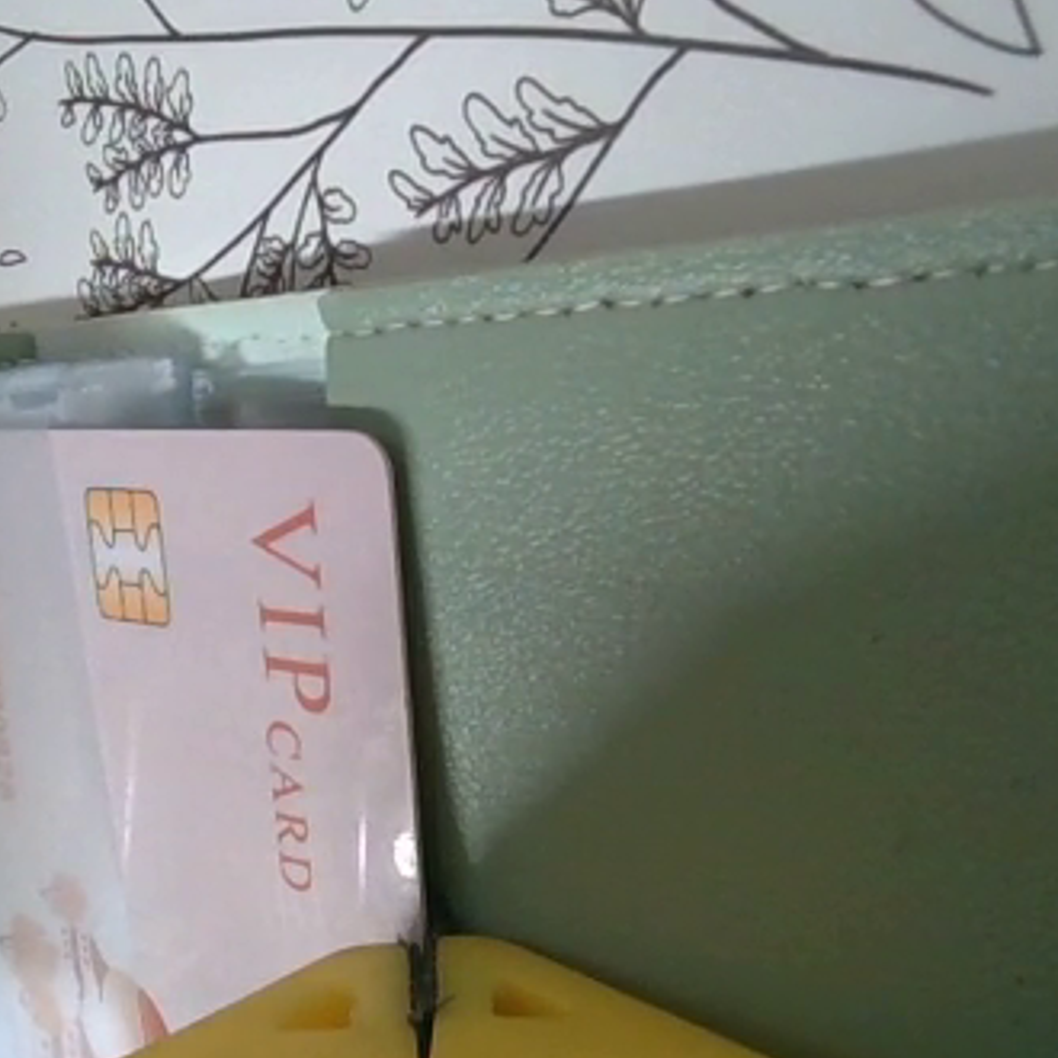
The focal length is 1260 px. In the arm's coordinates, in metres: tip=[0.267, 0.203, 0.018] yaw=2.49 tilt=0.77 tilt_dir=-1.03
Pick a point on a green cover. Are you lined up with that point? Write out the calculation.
Green cover: at (854, 578)
Where the gripper would land if lowered vertically: (486, 962)
Gap right in the image ~ 0.030 m
Gap up in the image ~ 0.037 m
Image right, in the arm's axes = (cos(yaw), sin(yaw)) = (cos(2.49), sin(2.49)) = (-0.795, 0.606)
Image up, in the arm's axes = (-sin(yaw), cos(yaw)) = (-0.606, -0.795)
Move = gap right * image right + gap up * image up = 0.030 * (-0.795, 0.606) + 0.037 * (-0.606, -0.795) = (-0.046, -0.011) m
Target = tip + move = (0.267, 0.203) + (-0.046, -0.011) = (0.221, 0.192) m
Distance to move = sqrt((-0.046)**2 + (-0.011)**2) = 0.047 m
Lined up (within 0.02 m)? 0.047 >= 0.02, so no
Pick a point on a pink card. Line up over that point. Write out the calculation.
Pink card: at (177, 601)
Where the gripper would land if lowered vertically: (486, 962)
Gap right in the image ~ -0.023 m
Gap up in the image ~ 0.028 m
Image right, in the arm's axes = (cos(yaw), sin(yaw)) = (cos(2.49), sin(2.49)) = (-0.795, 0.606)
Image up, in the arm's axes = (-sin(yaw), cos(yaw)) = (-0.606, -0.795)
Move = gap right * image right + gap up * image up = -0.023 * (-0.795, 0.606) + 0.028 * (-0.606, -0.795) = (0.001, -0.036) m
Target = tip + move = (0.267, 0.203) + (0.001, -0.036) = (0.268, 0.167) m
Distance to move = sqrt(0.001**2 + (-0.036)**2) = 0.036 m
Lined up to begin with (within 0.02 m)? 0.036 >= 0.02, so no
